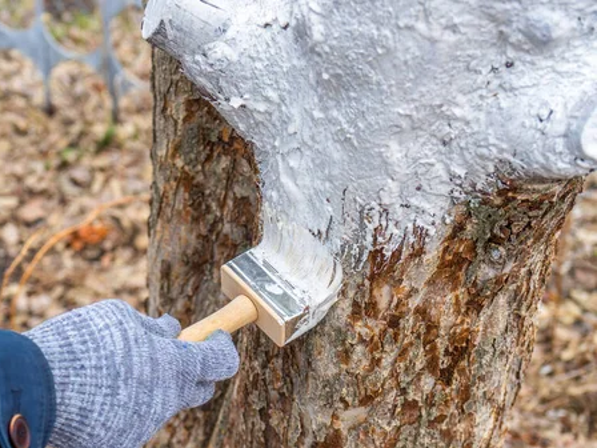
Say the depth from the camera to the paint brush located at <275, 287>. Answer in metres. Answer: About 0.827 metres
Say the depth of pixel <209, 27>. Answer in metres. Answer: About 0.793 metres
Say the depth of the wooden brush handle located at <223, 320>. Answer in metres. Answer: About 0.833 metres
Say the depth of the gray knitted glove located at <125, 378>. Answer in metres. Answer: About 0.851 metres
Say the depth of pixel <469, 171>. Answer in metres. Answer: About 0.749 metres
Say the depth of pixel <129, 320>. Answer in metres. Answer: About 0.870 metres
